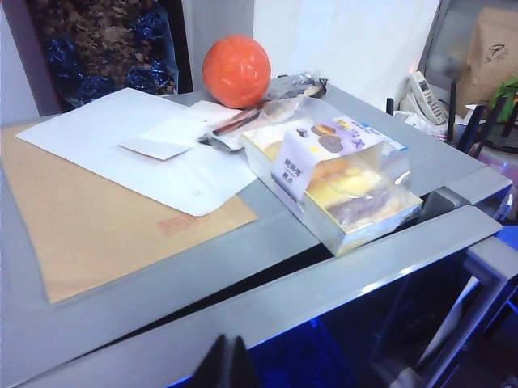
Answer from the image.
Determine how far the end effector tips are from the orange ball near column 235, row 71. Answer: around 34.0 centimeters
What forward distance along the gripper's pointing direction separates the fingertips from the brown envelope near column 89, row 218? Answer: around 15.7 centimeters
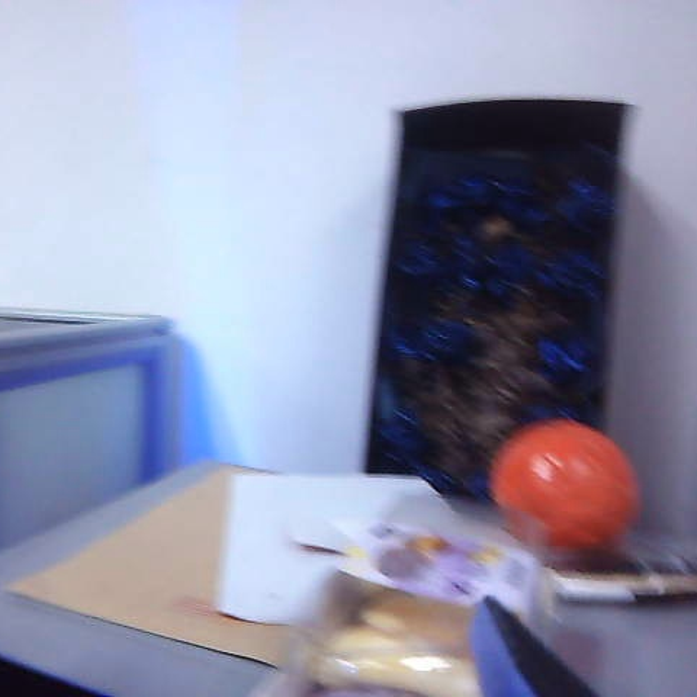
Determine how far the end effector tips are from the orange ball near column 564, row 481. Answer: around 32.1 centimeters
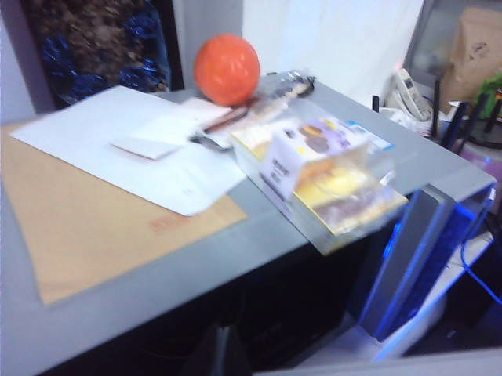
Determine how far the end effector tips are from the brown envelope near column 95, row 211. Answer: around 20.7 centimeters
